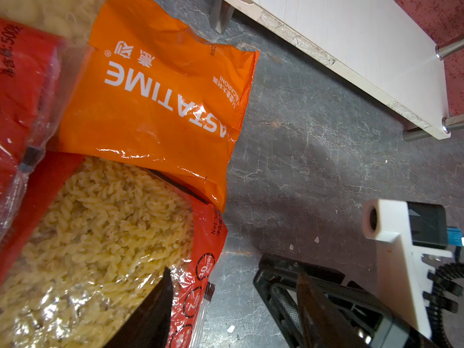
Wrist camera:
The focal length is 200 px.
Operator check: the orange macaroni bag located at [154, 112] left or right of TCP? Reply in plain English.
The orange macaroni bag located at [154, 112] is positioned to the gripper's left.
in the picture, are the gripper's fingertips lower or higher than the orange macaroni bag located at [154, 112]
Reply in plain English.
In the picture, the gripper's fingertips appear lower than the orange macaroni bag located at [154, 112].
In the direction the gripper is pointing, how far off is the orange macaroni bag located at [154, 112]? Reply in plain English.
The orange macaroni bag located at [154, 112] lies ahead of the gripper tips, along the gripper axis, by 102 mm.
